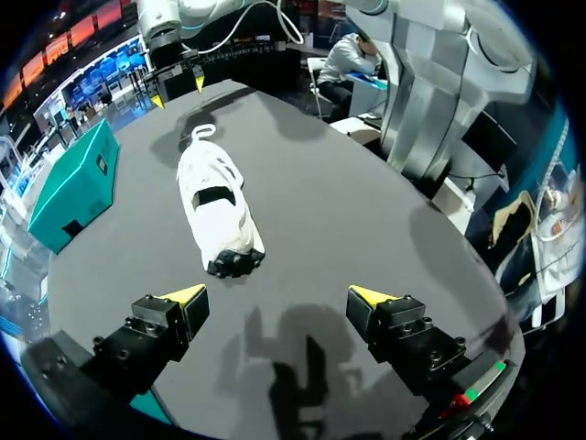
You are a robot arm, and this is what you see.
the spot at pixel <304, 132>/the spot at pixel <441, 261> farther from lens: The spot at pixel <304, 132>
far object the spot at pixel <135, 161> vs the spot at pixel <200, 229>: The spot at pixel <135, 161>
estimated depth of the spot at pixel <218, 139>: 45cm
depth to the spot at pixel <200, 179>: 24cm
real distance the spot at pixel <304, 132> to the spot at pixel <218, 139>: 22cm
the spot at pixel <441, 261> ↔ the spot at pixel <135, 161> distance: 79cm
